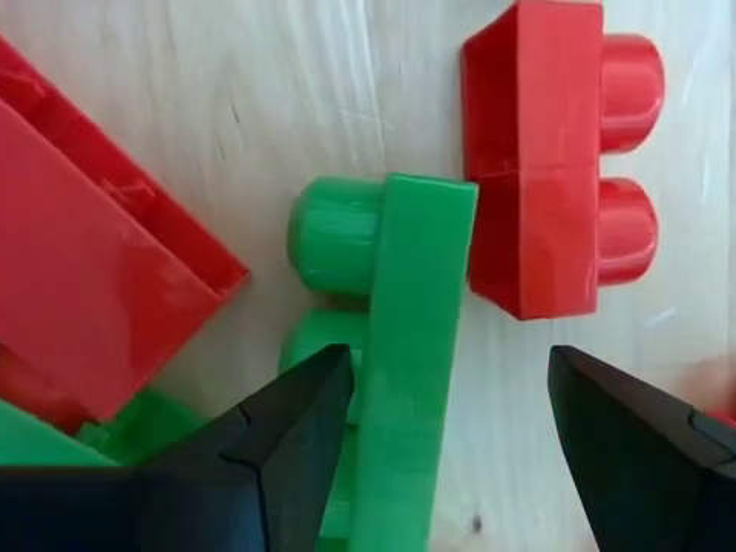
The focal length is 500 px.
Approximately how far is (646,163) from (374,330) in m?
0.08

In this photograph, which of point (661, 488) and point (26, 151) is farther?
point (26, 151)

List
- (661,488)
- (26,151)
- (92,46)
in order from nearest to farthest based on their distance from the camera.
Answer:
(661,488), (26,151), (92,46)

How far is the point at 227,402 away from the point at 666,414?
103 millimetres

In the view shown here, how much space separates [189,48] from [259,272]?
52mm

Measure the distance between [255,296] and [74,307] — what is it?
42 millimetres

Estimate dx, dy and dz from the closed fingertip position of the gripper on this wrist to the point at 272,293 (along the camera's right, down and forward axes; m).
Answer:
(-0.042, -0.015, 0.017)

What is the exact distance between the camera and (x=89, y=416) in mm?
103

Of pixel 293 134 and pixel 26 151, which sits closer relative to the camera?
pixel 26 151

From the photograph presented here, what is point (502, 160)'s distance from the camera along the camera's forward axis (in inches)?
3.76

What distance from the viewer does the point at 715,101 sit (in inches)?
4.66

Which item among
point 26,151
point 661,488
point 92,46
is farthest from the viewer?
point 92,46

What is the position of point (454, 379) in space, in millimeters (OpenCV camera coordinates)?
(24, 28, 134)

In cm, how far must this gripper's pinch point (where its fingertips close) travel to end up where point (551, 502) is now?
7.3

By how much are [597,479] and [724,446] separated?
1.04 inches

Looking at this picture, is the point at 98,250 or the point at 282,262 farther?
the point at 282,262

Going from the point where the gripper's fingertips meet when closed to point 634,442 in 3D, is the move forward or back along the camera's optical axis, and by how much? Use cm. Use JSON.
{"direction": "back", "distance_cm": 3.8}

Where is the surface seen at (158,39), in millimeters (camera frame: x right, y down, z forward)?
(-45, -51, 110)

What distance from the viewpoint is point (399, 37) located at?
112mm

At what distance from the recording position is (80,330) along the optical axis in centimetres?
9.3

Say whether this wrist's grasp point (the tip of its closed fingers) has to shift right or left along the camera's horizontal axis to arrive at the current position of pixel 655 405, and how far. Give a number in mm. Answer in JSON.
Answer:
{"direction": "right", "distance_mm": 26}

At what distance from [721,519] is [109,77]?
134mm

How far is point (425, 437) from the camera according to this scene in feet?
0.32

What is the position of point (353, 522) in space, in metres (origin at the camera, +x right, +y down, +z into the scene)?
(-0.003, 0.051, 0.102)

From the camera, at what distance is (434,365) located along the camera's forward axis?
0.312ft

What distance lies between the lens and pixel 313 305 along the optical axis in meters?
0.13

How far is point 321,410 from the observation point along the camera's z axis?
82mm
